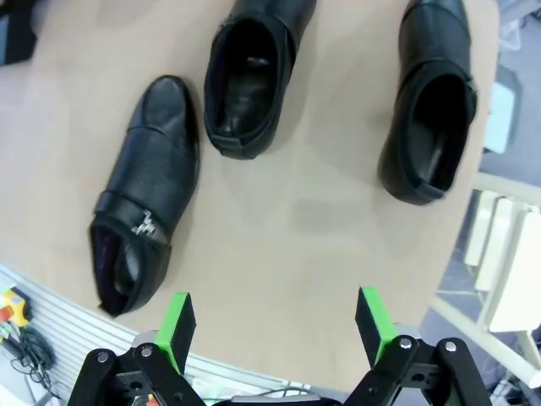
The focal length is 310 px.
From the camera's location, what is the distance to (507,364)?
482mm

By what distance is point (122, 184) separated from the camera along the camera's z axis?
0.972 ft

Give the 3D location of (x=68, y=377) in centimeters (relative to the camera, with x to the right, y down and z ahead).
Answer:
(-61.0, 51.5, 68.8)

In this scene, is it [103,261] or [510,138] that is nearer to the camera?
[103,261]

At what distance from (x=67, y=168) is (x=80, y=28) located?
20.7 centimetres

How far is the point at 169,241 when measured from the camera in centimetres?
33.9

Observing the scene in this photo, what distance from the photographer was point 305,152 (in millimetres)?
329

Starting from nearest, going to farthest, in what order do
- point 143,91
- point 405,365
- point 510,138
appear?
point 405,365
point 143,91
point 510,138

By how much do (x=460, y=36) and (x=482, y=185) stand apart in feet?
1.861

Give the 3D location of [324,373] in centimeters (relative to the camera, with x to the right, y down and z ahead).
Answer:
(7.8, 23.6, 39.1)

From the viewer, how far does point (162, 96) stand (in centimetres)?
30.5

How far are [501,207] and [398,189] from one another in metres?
0.829

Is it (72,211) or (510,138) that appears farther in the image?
(510,138)

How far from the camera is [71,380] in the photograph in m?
0.688

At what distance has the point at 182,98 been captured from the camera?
12.14 inches

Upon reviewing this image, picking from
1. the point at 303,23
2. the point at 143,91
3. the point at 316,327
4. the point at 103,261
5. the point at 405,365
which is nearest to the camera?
the point at 405,365

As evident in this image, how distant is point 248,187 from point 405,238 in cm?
19.3

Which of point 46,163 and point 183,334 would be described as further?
point 46,163

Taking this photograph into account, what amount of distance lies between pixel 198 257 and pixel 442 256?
305 mm

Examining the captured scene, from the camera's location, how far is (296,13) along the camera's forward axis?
241mm

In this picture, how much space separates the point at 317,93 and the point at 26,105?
17.54 inches

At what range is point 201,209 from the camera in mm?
358

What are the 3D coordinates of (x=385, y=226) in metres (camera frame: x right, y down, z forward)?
(0.134, 0.020, 0.335)
